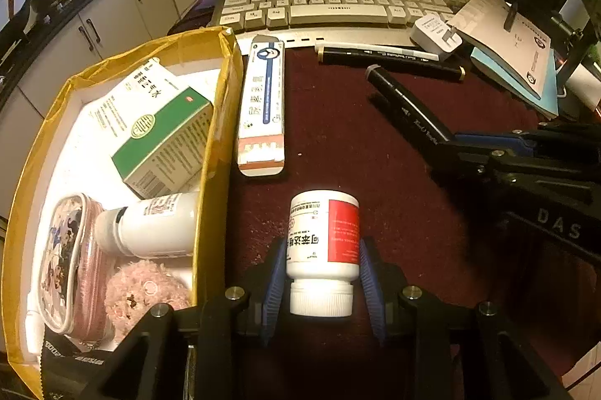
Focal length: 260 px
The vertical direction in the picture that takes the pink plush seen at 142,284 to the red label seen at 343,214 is up.
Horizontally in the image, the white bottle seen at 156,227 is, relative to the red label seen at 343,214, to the left.
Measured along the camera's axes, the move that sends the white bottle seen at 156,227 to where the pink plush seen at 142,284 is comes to 0 inches left, 1 inch down and 0 inches back.
